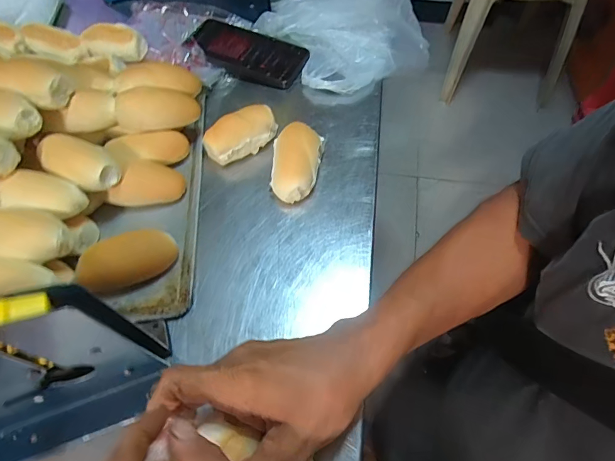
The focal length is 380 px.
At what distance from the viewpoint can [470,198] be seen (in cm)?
123.6

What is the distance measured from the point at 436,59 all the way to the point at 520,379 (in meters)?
1.740

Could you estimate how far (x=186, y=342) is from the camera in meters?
0.332

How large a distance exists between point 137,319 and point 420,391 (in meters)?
0.297

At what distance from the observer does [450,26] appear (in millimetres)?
1631

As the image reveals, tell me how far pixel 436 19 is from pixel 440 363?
64.38 inches

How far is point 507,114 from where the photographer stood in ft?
4.535

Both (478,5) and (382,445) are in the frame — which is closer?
(382,445)

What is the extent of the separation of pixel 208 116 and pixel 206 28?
130 mm

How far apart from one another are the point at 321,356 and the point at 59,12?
712 millimetres

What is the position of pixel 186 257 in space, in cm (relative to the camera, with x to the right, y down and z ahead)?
(-11.8, 2.6, 37.4)

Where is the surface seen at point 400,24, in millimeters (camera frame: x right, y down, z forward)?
(131, -291, 538)

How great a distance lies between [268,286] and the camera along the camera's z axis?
36.9cm

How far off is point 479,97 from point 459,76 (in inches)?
4.47

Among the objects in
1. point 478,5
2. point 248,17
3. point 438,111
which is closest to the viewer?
point 248,17

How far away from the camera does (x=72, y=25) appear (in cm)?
62.7

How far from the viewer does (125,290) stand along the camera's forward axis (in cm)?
35.7

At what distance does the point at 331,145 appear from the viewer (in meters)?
0.442

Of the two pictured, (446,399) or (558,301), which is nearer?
(558,301)

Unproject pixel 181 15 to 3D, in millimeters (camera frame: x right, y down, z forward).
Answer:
(-176, -301, 536)

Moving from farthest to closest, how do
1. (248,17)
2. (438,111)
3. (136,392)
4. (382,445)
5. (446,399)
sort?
(438,111) > (248,17) > (382,445) > (446,399) > (136,392)

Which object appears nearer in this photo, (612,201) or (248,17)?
(612,201)

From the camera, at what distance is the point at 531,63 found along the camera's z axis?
144.5cm
